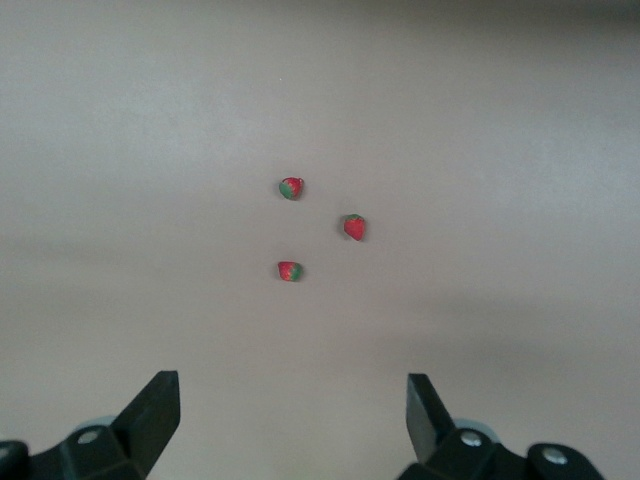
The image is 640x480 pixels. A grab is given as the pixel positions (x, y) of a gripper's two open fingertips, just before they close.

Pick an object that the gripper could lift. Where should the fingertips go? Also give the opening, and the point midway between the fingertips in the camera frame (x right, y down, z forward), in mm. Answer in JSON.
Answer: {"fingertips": [[290, 204], [293, 171]], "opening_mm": 51, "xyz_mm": [-47, -81, 589]}

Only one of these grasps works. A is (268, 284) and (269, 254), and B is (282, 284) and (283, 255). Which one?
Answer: B

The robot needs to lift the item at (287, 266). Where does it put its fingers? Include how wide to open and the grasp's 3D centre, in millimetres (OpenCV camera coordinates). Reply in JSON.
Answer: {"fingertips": [[272, 261], [304, 279]], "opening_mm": 57, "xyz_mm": [-53, 45, 606]}

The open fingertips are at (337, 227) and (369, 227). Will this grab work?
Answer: Yes

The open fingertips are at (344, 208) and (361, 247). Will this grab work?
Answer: Yes

